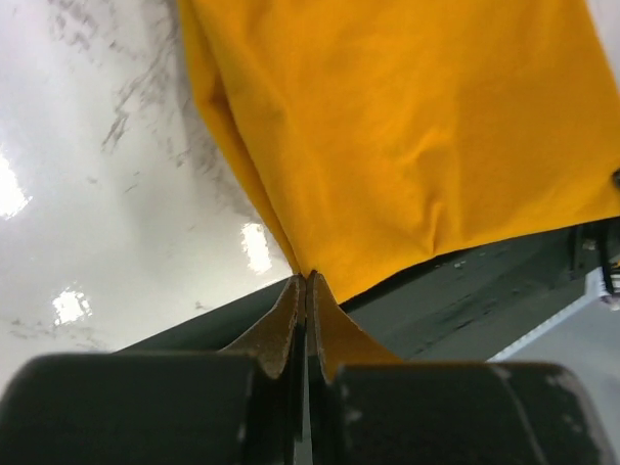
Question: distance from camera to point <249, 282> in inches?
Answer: 8.4 in

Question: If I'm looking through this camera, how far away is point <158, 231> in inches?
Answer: 7.2 in

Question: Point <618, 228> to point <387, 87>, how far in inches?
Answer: 11.9 in

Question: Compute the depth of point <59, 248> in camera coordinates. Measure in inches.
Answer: 6.5 in

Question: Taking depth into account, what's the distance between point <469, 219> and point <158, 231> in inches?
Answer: 6.7 in

